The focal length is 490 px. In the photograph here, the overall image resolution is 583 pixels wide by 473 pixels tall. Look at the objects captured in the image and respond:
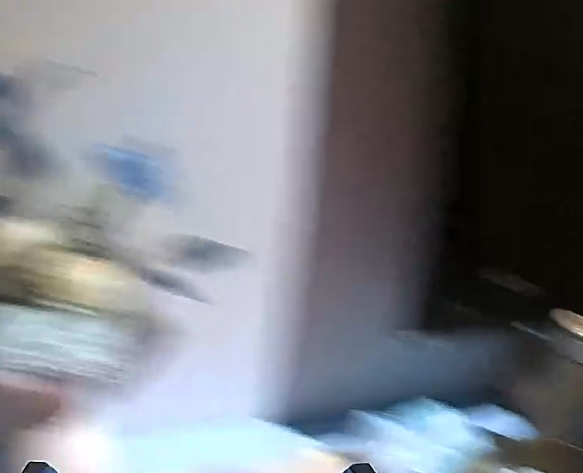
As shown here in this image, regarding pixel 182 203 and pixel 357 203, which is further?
pixel 357 203

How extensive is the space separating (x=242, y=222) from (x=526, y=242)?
0.312 metres

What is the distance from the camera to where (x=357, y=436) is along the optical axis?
1.654ft

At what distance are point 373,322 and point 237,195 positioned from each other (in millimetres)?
238

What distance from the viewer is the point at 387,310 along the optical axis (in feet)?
1.960

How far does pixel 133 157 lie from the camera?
0.431 metres

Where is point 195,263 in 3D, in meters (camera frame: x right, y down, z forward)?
(-0.096, 0.026, 0.486)

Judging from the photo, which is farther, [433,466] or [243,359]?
[243,359]

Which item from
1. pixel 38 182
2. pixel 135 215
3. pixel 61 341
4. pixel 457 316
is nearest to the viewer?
pixel 61 341

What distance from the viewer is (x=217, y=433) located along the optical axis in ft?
1.757

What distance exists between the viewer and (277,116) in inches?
18.72

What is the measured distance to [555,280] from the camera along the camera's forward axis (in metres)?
0.548

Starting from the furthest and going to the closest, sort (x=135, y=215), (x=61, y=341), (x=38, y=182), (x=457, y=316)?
(x=457, y=316) → (x=135, y=215) → (x=38, y=182) → (x=61, y=341)

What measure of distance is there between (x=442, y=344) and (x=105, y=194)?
48.0 centimetres

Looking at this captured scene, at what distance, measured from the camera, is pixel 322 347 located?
22.72 inches

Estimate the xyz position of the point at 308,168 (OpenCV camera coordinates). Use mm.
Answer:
(18, -70, 505)

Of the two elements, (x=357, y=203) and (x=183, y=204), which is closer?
(x=183, y=204)

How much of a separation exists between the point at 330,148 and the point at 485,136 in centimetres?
15.8

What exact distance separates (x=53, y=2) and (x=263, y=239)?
0.309 m

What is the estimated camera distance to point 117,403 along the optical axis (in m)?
0.496

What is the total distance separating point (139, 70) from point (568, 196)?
47.6 centimetres

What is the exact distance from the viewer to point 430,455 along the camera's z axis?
46.8cm

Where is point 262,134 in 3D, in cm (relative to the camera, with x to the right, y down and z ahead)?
(-2.5, -10.0, 47.5)
